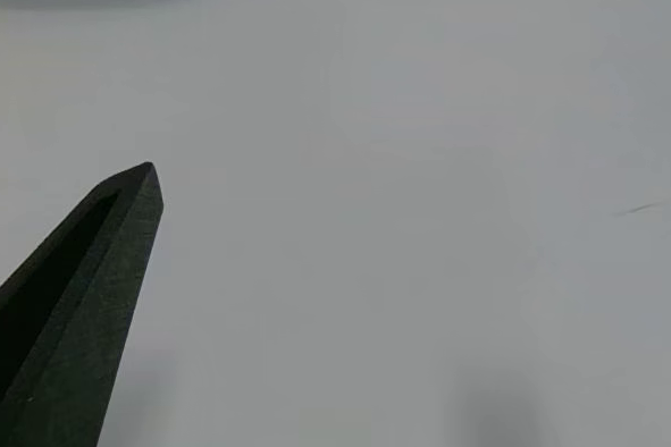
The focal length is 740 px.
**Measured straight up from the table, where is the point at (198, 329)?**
0.000 m

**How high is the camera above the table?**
0.183 m

